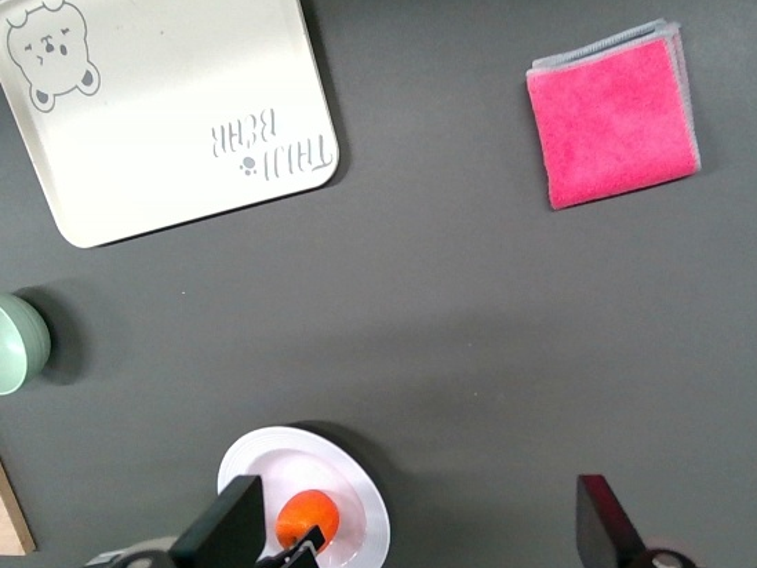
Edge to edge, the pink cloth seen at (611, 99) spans 11.8 centimeters.
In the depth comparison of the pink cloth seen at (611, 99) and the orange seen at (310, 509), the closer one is the pink cloth.
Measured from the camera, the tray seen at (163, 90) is 55.0 centimeters away.
